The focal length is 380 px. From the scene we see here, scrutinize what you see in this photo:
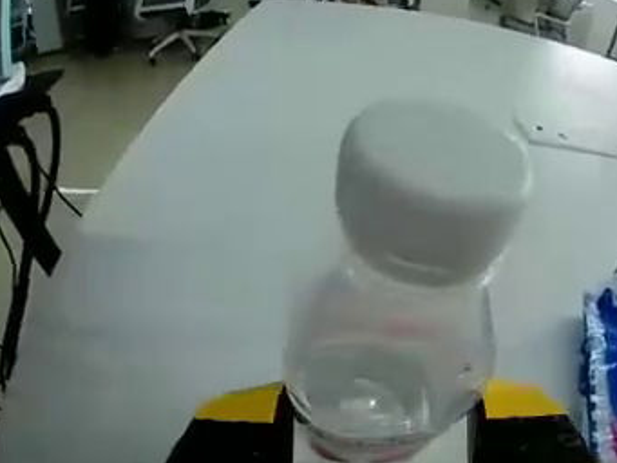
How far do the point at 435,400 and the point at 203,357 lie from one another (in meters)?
0.163

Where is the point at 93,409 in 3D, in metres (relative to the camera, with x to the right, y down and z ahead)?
(-0.135, 0.105, 0.186)

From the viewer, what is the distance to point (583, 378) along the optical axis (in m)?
0.178

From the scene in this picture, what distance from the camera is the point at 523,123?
1.371 ft

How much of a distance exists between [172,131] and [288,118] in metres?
0.128

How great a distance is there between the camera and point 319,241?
0.914 ft

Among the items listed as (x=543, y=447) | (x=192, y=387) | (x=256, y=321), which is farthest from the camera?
(x=256, y=321)

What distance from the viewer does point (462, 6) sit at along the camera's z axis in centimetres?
260.4

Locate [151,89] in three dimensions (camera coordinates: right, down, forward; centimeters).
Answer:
(-102.1, -85.9, 213.6)

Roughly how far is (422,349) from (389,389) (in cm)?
1.3

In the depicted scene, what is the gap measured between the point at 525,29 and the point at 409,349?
11.397 ft

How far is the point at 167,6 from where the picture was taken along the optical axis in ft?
7.235

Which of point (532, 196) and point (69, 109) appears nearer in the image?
point (532, 196)

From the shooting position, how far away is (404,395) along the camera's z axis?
86 mm

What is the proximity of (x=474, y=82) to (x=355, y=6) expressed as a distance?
46.8 centimetres

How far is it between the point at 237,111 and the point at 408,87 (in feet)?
0.738

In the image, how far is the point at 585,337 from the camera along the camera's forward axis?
0.623 ft

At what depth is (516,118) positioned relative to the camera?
1.397ft

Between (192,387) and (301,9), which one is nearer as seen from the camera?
(192,387)

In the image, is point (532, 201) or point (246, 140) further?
point (246, 140)

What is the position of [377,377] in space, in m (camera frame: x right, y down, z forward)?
(0.016, 0.036, 0.089)

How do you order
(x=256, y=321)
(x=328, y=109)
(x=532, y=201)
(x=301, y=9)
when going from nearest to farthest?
(x=256, y=321) < (x=532, y=201) < (x=328, y=109) < (x=301, y=9)

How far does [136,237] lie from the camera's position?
11.04 inches
